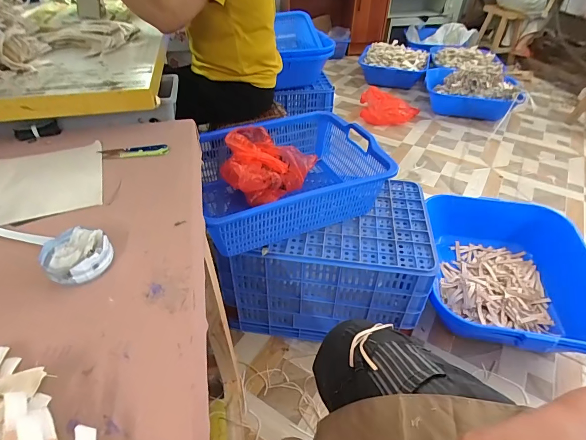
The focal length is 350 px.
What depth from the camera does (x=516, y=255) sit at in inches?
51.30

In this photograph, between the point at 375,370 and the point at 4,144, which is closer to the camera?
the point at 375,370

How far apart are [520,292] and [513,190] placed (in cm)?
70.4

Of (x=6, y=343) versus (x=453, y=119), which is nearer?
(x=6, y=343)

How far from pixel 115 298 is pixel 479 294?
108.9 centimetres

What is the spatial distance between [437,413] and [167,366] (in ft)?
1.05

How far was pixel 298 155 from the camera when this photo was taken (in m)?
0.95

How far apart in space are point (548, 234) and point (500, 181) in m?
0.53

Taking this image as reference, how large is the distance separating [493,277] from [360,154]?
0.68m

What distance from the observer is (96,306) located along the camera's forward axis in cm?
37.6

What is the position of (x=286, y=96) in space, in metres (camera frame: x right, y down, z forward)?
(-0.033, -0.627, 1.760)

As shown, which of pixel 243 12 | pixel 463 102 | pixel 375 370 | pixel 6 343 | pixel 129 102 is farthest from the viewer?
pixel 463 102

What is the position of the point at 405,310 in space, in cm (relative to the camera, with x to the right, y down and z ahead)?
(30.7, 24.5, 94.7)

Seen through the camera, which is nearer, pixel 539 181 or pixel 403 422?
pixel 403 422

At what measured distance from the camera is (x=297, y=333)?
3.581 ft

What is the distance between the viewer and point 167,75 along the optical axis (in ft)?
2.49

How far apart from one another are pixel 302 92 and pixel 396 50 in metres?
1.24

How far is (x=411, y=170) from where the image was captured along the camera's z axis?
5.869ft

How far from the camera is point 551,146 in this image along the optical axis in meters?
1.99

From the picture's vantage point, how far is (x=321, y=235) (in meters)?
0.94

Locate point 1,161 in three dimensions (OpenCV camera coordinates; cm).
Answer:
(-48.7, -9.8, 58.1)

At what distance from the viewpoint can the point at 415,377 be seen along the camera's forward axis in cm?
46.2

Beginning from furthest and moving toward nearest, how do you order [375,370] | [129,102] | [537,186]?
[537,186] > [129,102] > [375,370]
